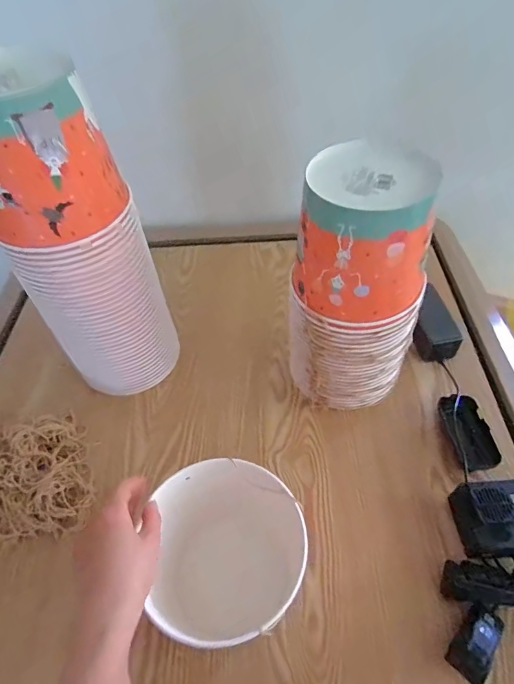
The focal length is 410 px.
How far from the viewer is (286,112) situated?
80.5 cm

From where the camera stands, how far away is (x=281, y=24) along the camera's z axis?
0.739 meters

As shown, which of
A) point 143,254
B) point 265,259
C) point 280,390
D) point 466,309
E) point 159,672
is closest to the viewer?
point 159,672

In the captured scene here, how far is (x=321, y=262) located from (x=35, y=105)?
11.31 inches

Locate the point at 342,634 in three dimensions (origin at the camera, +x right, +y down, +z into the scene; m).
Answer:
(0.095, 0.323, 0.421)

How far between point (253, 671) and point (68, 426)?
38.6cm

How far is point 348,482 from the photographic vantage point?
1.723 feet

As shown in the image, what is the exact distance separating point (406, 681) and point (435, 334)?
0.446m

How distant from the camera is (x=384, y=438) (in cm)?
55.4

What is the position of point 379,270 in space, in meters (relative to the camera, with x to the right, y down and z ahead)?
(0.122, -0.069, 0.412)

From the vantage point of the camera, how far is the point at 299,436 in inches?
22.40

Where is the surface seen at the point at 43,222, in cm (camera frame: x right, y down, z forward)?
(-21.2, -11.7, 42.1)

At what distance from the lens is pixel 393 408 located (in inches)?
22.76

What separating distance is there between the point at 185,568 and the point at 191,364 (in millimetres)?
310

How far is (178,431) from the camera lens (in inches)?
23.08

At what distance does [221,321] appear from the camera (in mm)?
693

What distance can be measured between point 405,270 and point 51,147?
0.352 metres

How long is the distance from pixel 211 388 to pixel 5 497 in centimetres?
30.3

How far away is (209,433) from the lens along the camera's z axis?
581 millimetres

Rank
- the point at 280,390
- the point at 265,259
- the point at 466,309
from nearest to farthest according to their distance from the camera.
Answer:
the point at 280,390 < the point at 466,309 < the point at 265,259

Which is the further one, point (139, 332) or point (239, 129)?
point (239, 129)

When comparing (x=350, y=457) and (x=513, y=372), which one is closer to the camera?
(x=350, y=457)

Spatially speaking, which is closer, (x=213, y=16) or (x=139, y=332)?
(x=139, y=332)
